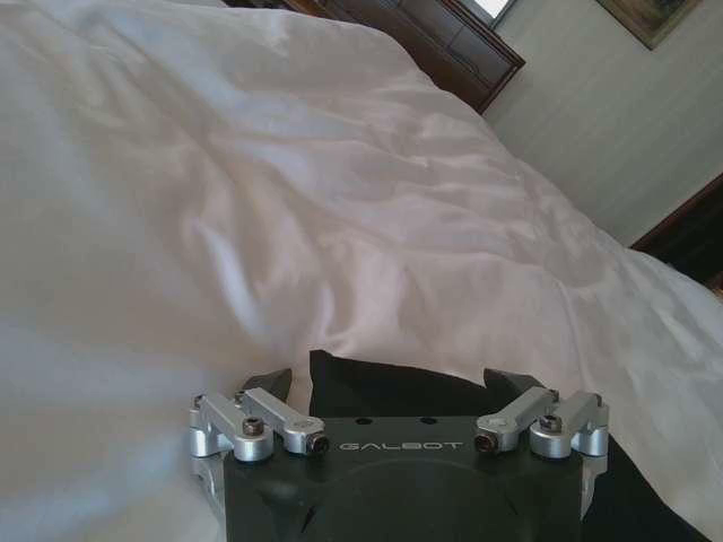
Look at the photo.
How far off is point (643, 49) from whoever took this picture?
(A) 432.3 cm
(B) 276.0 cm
B
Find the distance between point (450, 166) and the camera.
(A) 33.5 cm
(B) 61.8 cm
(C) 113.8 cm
B
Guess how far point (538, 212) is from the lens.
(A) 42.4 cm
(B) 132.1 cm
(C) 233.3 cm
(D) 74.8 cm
D
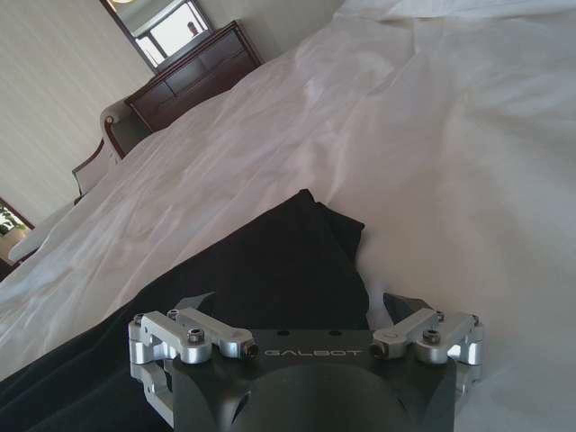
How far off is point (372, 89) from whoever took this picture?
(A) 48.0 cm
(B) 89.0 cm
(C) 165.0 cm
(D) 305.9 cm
A
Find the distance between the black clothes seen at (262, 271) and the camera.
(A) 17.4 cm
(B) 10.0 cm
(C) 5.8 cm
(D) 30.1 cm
D
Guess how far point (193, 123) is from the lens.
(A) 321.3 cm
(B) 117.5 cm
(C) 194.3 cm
B
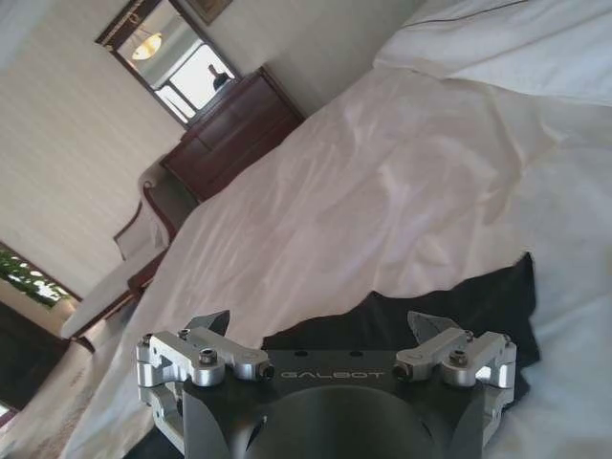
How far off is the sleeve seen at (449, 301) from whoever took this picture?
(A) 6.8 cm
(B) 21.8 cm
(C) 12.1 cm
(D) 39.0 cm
D
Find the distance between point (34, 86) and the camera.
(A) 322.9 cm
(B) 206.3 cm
A
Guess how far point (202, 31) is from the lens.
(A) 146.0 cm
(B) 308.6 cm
B
